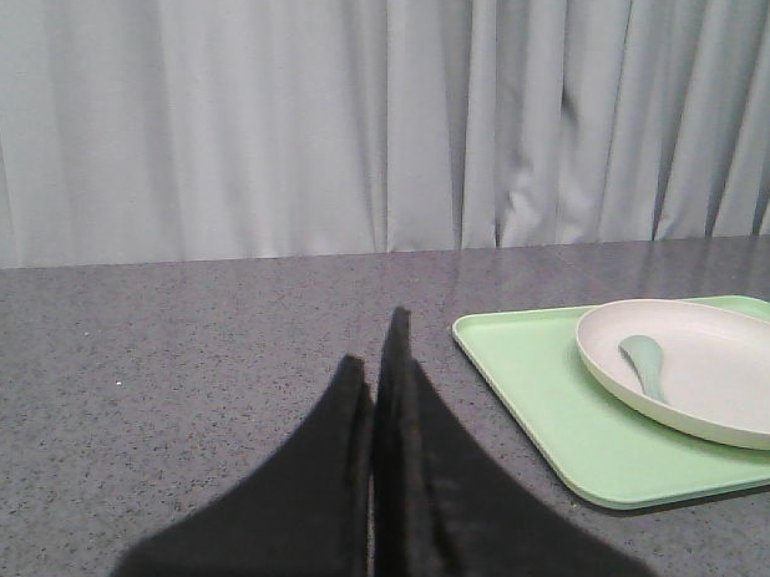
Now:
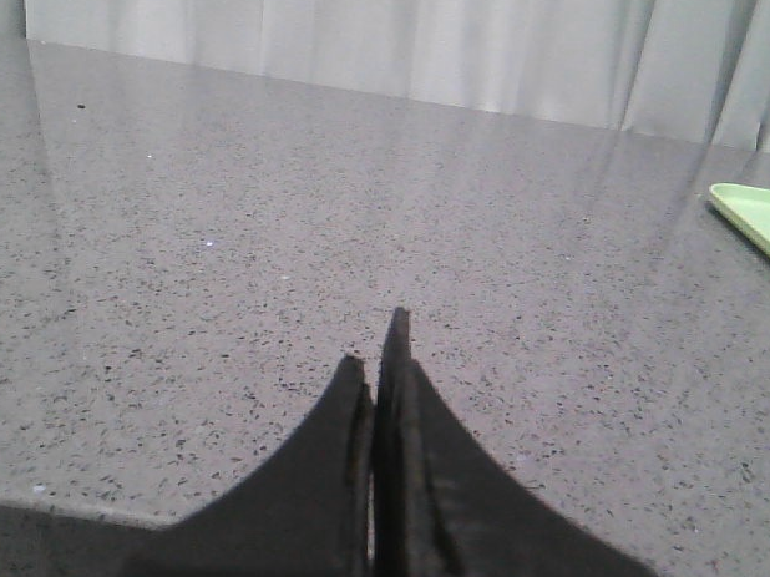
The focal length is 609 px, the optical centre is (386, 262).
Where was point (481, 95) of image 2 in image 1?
[257, 244]
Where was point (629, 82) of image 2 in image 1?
[383, 211]
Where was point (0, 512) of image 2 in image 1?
out of view
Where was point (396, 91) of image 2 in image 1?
[172, 255]
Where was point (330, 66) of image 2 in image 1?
[97, 246]
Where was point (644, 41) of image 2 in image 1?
[386, 177]
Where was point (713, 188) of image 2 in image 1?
[456, 324]
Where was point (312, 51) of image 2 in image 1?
[74, 236]
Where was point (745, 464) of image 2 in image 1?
out of view
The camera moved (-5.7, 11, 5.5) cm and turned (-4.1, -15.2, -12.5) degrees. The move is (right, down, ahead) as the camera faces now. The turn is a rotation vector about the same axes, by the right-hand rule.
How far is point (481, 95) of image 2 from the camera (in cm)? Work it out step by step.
In image 1: (257, 244)
Lens distortion: small
Without the rotation = (257, 244) rotated by (4.1, 15.2, 12.5) degrees = (431, 191)
Parallax in y = 191 − 95 = 96 px
Pixels from centre = 191 − 262 = -71 px
Depth = (focal length × move down − pixels from centre × move ahead) ÷ parallax = (609 × 11 − (-71) × 5.5) ÷ 96 = (6699 − (-390.5)) ÷ 96 = 7089.5 ÷ 96 = 73.8 cm
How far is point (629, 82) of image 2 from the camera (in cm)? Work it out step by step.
In image 1: (383, 211)
Lens distortion: small
Without the rotation = (383, 211) rotated by (4.1, 15.2, 12.5) degrees = (564, 183)
Parallax in y = 183 − 82 = 101 px
Pixels from centre = 183 − 262 = -79 px
Depth = (focal length × move down − pixels from centre × move ahead) ÷ parallax = (609 × 11 − (-79) × 5.5) ÷ 101 = (6699 − (-434.5)) ÷ 101 = 7133.5 ÷ 101 = 70.6 cm
